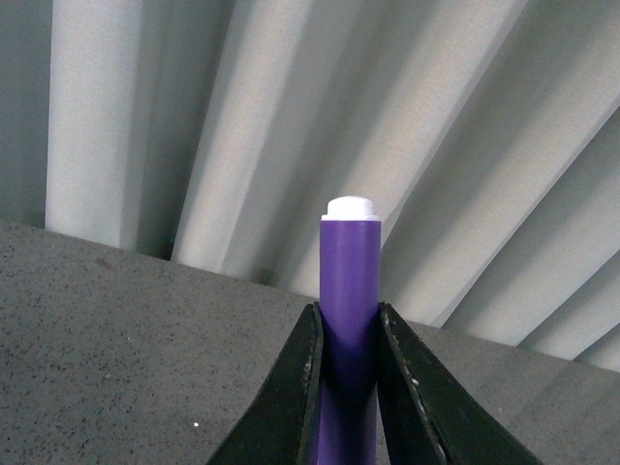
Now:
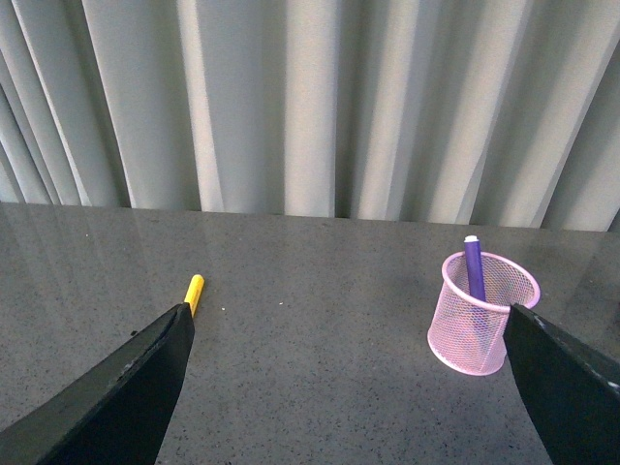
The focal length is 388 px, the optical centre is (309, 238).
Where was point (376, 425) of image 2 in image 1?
out of view
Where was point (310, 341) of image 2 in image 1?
out of view
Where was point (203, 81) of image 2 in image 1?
out of view
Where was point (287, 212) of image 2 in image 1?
[45, 221]
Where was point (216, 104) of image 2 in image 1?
out of view
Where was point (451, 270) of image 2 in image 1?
out of view
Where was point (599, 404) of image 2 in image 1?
on the gripper
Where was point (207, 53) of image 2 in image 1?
out of view
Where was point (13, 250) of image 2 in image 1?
out of view
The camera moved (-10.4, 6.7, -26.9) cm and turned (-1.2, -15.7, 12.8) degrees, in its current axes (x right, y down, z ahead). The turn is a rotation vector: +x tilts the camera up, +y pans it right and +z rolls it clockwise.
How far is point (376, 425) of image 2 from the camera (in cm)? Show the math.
Match in image 1: out of view, so can't triangulate
Estimated depth: about 34.0 cm
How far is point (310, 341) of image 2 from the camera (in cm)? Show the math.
Match in image 1: out of view, so can't triangulate
Estimated depth: about 42.3 cm
